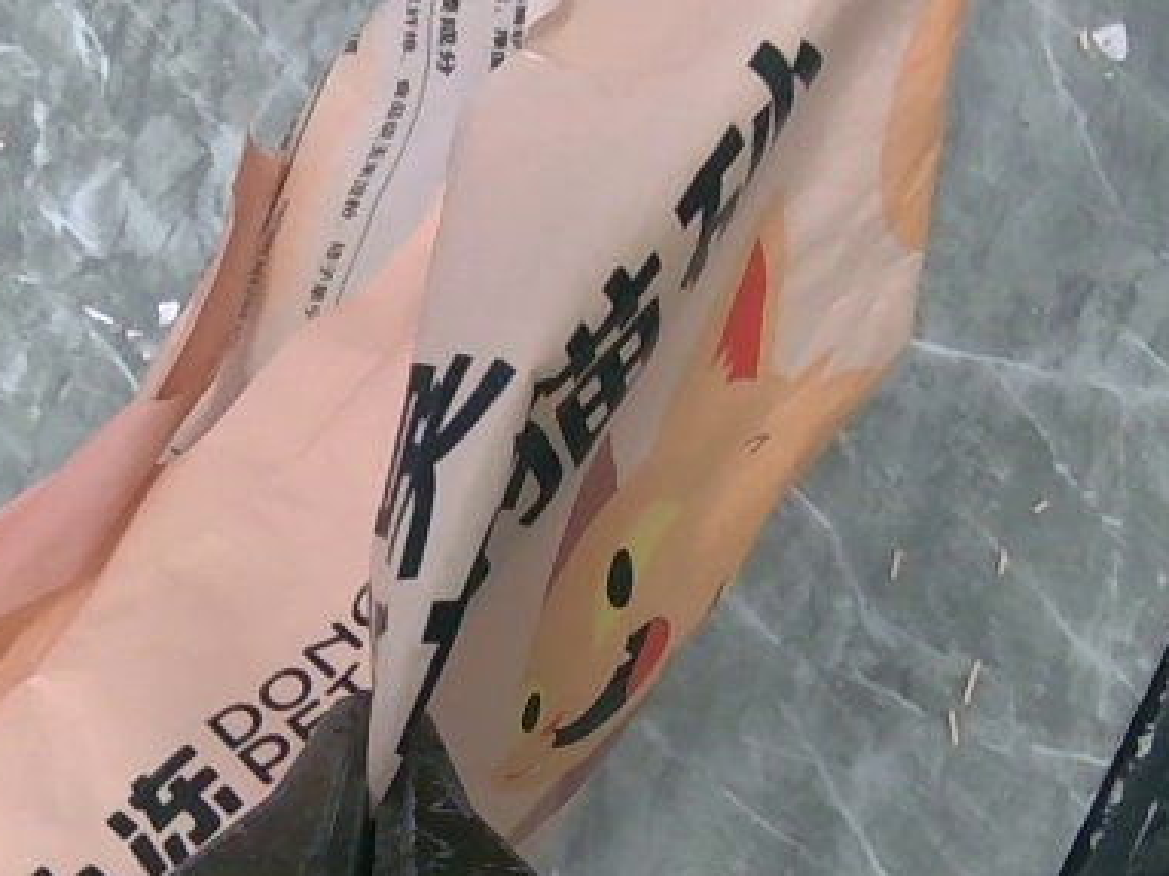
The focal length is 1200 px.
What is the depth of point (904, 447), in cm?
28.8
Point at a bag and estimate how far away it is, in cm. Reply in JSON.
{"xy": [560, 279], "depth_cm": 11.7}
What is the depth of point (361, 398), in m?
0.180
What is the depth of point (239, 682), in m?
0.164
